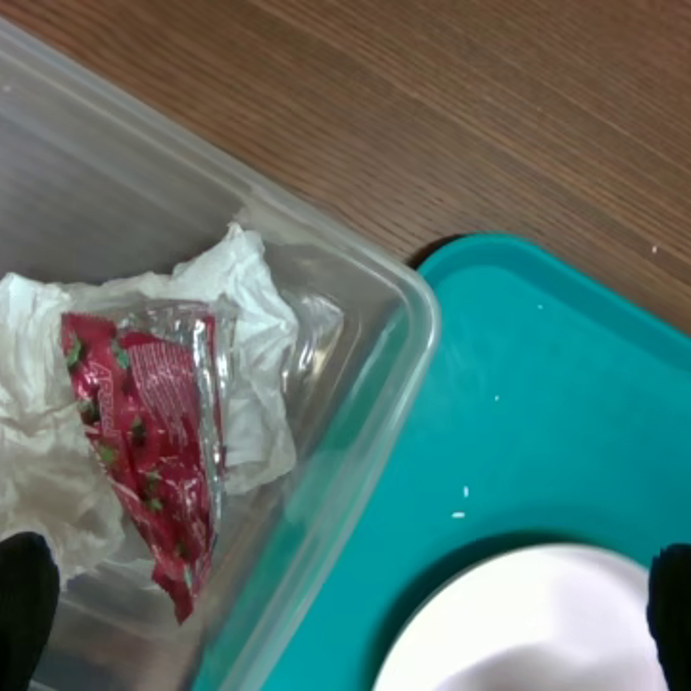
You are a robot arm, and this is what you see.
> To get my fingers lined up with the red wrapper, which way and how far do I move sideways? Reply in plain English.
7.9 cm to the left.
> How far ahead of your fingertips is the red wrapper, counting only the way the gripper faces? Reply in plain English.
Still 14.0 cm.
